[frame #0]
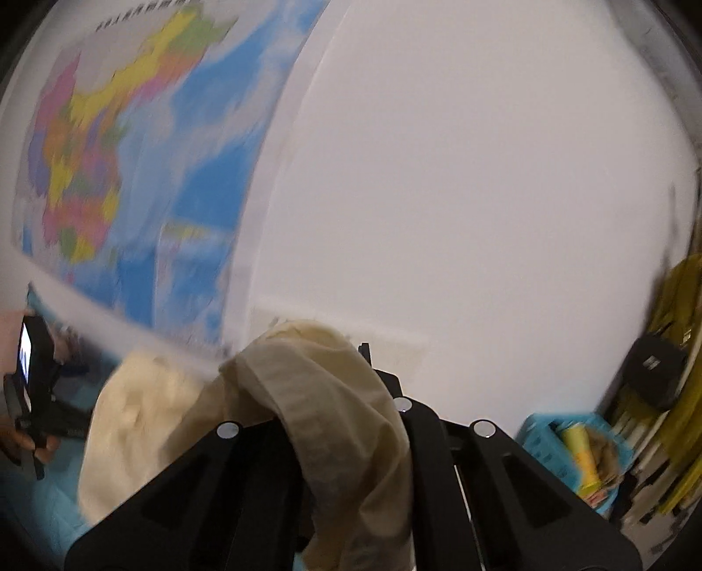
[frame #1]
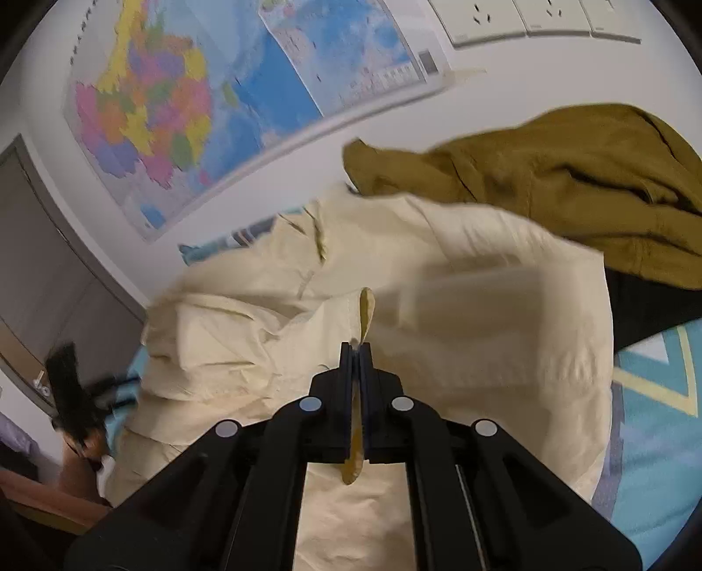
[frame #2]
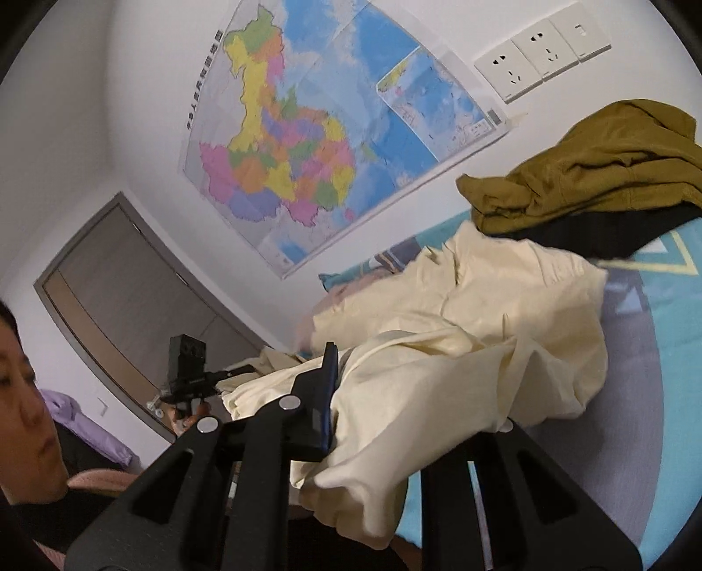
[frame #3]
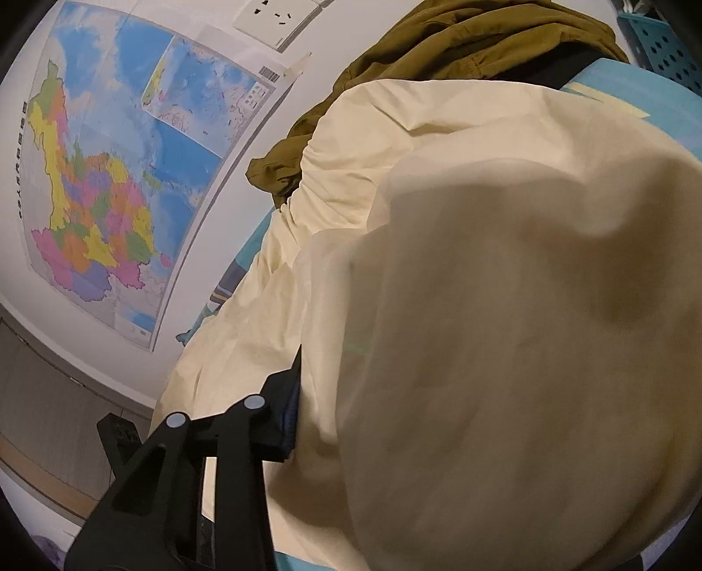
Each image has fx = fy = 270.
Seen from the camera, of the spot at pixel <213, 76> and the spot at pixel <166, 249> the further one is the spot at pixel <166, 249>.
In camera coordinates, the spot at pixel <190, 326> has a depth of 25.8 inches.
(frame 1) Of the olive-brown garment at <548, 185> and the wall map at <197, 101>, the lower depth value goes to the olive-brown garment.
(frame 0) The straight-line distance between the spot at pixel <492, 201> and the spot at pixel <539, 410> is 18.1 inches.
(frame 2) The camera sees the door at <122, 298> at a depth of 46.3 inches.
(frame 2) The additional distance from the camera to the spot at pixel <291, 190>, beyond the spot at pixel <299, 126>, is 6.5 inches.
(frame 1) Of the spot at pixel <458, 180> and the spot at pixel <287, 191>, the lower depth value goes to the spot at pixel <458, 180>.
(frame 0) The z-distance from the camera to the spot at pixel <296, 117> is 12.0 inches.
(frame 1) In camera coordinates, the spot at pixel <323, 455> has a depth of 2.6 inches.
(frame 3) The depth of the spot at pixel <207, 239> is 18.1 inches.
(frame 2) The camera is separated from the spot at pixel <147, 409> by 43.9 inches.
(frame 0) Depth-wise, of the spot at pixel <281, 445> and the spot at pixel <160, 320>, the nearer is the spot at pixel <281, 445>.
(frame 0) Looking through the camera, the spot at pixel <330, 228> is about 13.6 inches away.
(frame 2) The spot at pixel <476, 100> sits 13.7 inches from the camera.
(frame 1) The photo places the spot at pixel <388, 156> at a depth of 10.2 inches.
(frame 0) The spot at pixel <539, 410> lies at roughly 17.6 inches from the camera.
